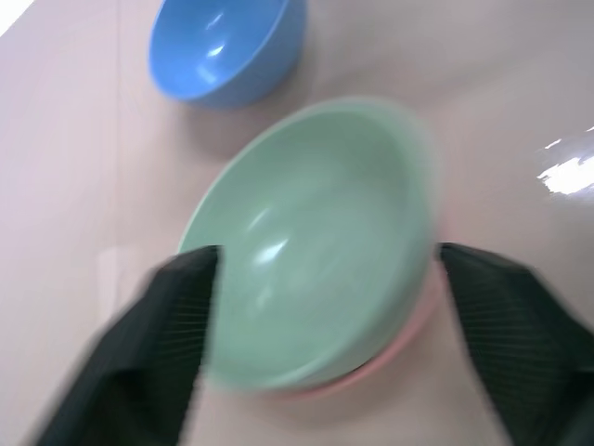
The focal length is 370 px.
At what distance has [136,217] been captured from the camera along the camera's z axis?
13.56 inches

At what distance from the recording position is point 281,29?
0.768 ft

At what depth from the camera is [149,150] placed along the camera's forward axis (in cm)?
36.0

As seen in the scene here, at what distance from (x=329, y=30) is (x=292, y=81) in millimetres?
46

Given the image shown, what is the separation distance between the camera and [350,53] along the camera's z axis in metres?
0.257

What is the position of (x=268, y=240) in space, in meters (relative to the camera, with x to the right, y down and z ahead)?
(-0.017, 0.009, 0.220)

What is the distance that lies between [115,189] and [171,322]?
35.4cm

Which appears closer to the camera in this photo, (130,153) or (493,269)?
(493,269)

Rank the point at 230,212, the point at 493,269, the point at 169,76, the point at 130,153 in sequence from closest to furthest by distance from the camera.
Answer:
the point at 493,269, the point at 230,212, the point at 169,76, the point at 130,153

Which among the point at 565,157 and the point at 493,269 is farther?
the point at 565,157

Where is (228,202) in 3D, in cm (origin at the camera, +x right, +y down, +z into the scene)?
(-4.1, -1.4, 22.2)

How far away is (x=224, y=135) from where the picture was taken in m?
0.306

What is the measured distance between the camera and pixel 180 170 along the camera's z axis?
12.88 inches

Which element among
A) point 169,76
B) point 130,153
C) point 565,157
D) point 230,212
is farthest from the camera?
point 130,153

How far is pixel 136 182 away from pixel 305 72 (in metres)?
0.198

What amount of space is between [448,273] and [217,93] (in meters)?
0.202

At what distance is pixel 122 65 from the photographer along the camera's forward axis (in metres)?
0.430

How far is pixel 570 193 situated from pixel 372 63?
5.61 inches

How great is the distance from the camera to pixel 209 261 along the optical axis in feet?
0.291

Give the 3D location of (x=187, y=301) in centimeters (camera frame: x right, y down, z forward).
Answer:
(-2.2, 1.6, 7.5)

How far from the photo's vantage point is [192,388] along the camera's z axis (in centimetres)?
7.8

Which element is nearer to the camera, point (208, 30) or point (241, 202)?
point (241, 202)
